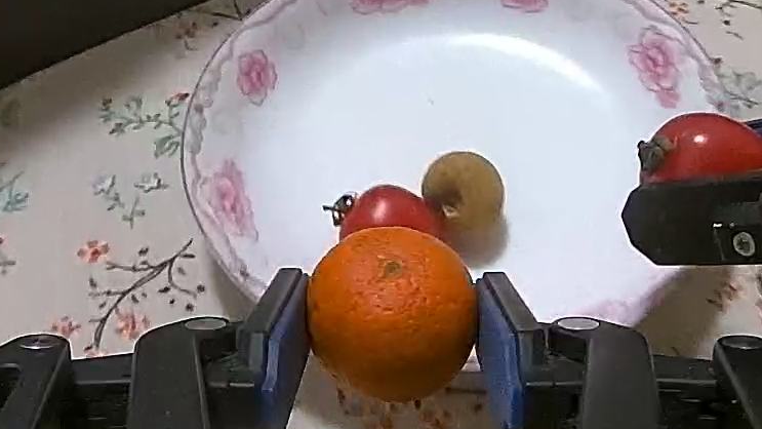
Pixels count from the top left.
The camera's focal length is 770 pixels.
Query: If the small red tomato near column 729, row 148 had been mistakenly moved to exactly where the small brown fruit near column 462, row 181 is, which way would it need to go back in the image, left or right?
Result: right
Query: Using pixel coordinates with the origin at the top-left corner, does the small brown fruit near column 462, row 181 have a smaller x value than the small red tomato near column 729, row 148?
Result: yes
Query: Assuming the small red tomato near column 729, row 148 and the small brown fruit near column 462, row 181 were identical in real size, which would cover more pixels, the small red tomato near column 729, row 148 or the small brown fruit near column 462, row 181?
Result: the small red tomato
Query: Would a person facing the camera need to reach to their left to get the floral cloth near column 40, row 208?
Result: no
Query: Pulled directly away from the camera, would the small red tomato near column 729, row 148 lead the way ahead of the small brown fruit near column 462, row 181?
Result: no
